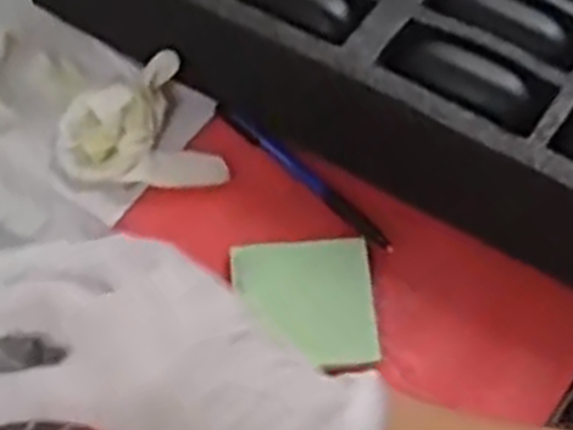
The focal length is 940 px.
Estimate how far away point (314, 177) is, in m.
0.54
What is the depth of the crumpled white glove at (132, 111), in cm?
54.9
